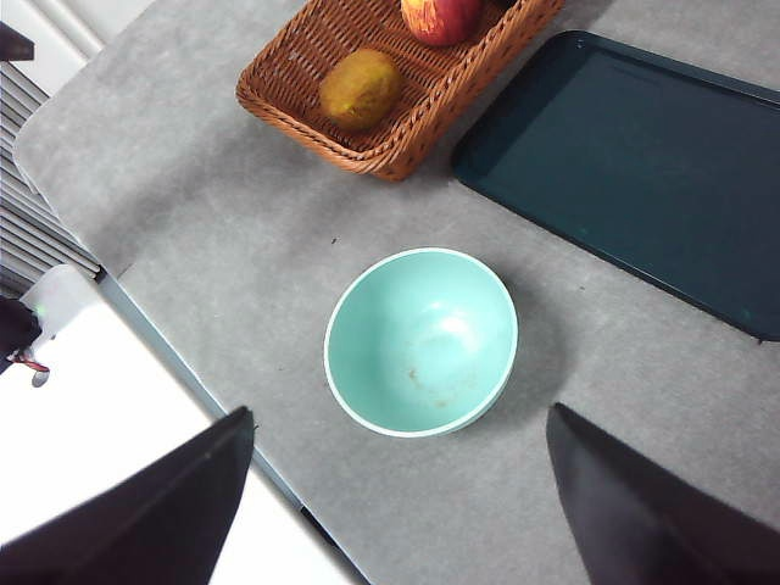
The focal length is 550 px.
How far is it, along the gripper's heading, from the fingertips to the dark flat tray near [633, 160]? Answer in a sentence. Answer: Measured along the approach axis, the fingertips are short of the dark flat tray near [633, 160] by 29.1 centimeters.
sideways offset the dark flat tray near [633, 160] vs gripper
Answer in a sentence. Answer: I need to move sideways to line up with the dark flat tray near [633, 160], and the move is 16.4 centimeters to the right.
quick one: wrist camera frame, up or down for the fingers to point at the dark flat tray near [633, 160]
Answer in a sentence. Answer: In image space, the end effector points at the dark flat tray near [633, 160] after moving up.
